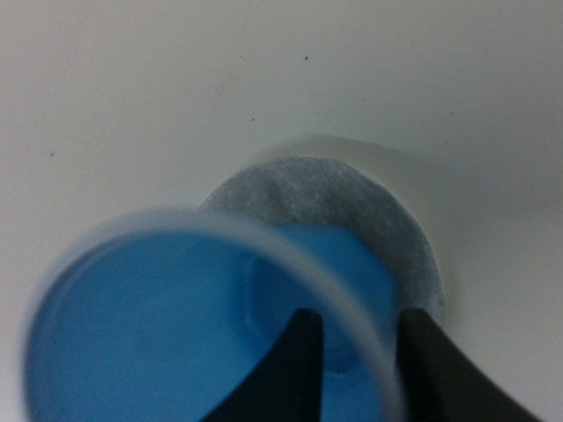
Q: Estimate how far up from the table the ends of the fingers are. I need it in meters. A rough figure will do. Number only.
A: 0.05
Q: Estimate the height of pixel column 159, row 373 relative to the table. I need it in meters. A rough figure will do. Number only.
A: 0.02
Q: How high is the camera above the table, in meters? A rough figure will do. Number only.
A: 0.17
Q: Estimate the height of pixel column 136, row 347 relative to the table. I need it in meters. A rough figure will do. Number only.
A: 0.02
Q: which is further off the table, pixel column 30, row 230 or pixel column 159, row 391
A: pixel column 159, row 391
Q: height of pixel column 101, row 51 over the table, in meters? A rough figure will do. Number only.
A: 0.00
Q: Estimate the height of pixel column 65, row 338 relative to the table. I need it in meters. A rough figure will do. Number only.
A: 0.02
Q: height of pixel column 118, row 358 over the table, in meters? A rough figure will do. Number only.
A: 0.02
